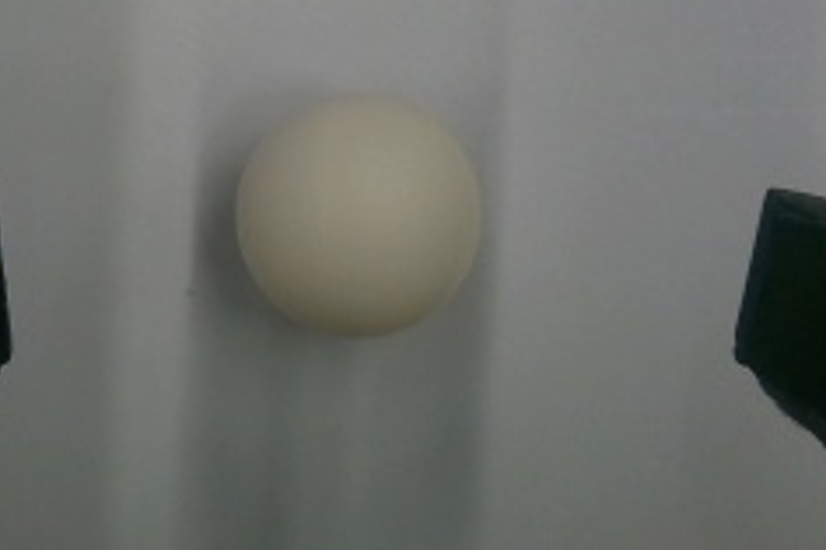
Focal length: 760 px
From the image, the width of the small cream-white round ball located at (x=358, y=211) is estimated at 4.0 centimeters.
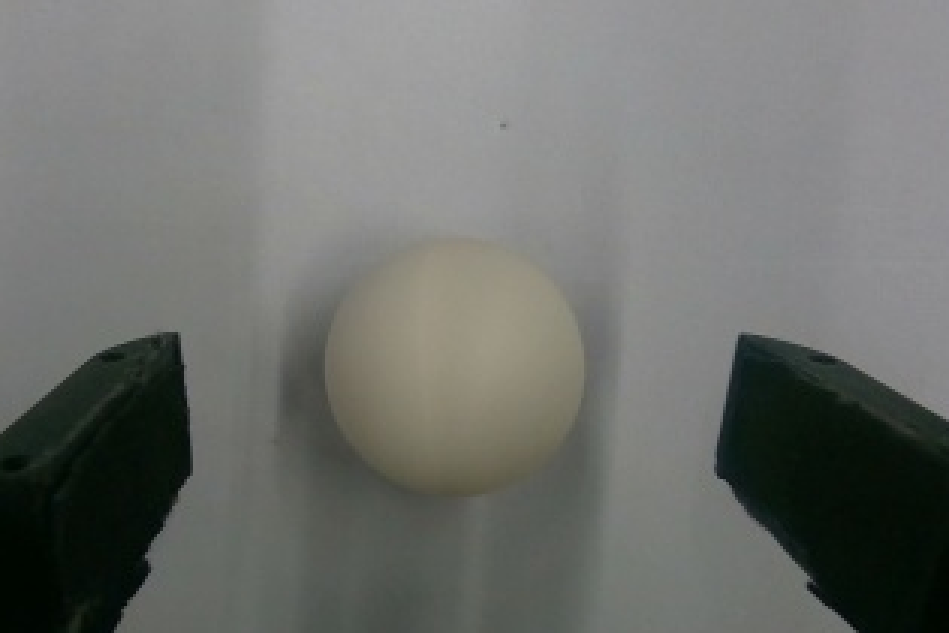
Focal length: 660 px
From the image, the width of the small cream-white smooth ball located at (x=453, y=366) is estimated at 3.9 centimeters.
